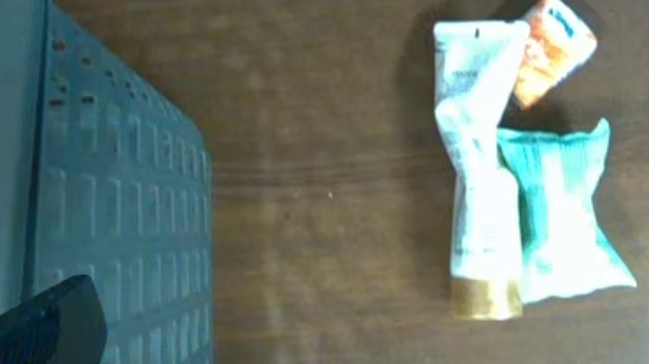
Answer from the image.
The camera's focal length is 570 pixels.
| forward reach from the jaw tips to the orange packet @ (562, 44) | 0.33 meters |
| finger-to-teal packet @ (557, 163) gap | 0.31 meters |
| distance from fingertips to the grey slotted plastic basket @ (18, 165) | 0.13 meters |
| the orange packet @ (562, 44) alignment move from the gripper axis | 0.13 meters to the right, then 0.07 meters down |
